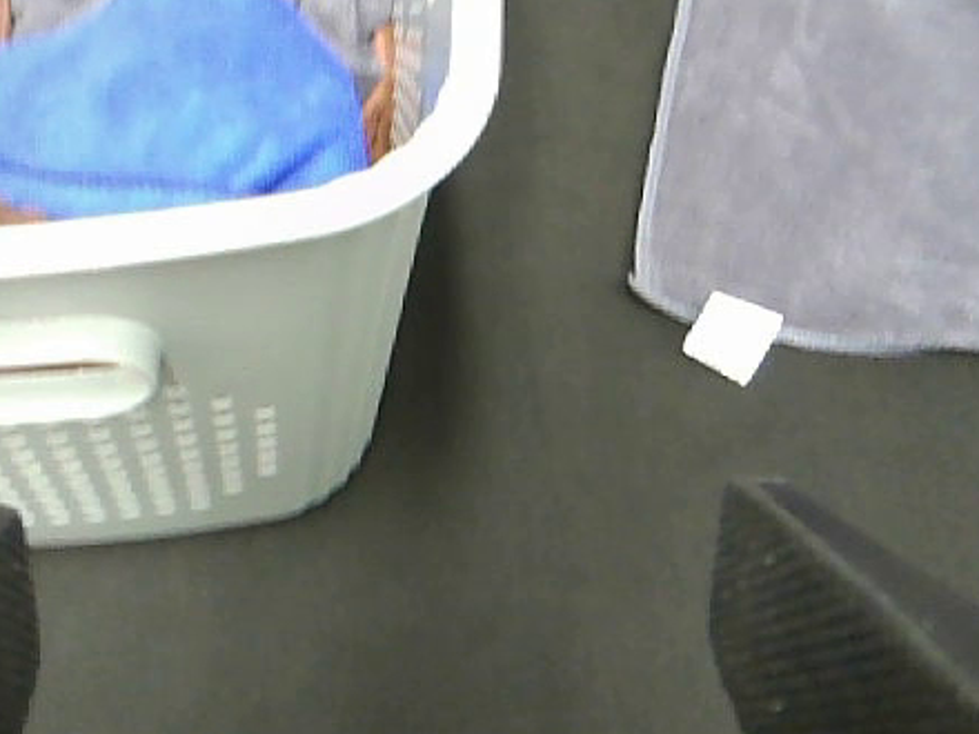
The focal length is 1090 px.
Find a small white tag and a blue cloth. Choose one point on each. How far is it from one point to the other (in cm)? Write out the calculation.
Small white tag: at (730, 336), depth ≈ 40.8 cm
Blue cloth: at (192, 92), depth ≈ 37.2 cm
Offset in the image plane ≈ 21.2 cm
Depth offset = 40.8 - 37.2 = 3.6 cm
Straight-line distance = sqrt(offset in the image plane^2 + depth offset^2) = sqrt(21.2^2 + 3.6^2) = 21.5 cm
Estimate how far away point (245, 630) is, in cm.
34.5
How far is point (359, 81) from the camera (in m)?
0.402
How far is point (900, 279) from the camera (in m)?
0.427
